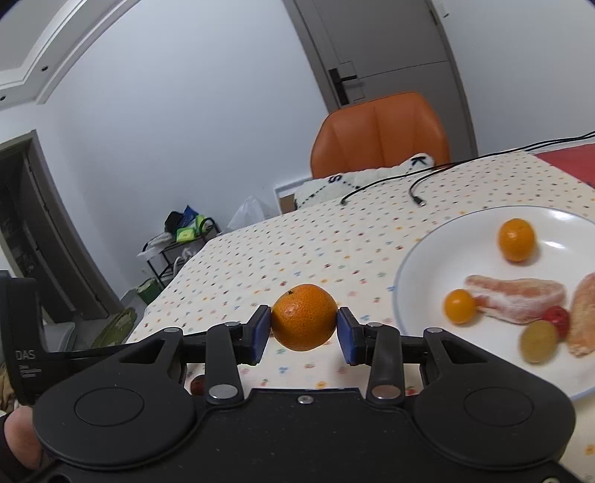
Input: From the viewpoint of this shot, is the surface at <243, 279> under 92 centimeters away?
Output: Yes.
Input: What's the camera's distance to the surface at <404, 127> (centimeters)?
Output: It's about 77.9 centimeters away.
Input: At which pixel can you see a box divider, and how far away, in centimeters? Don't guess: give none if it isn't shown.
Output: none
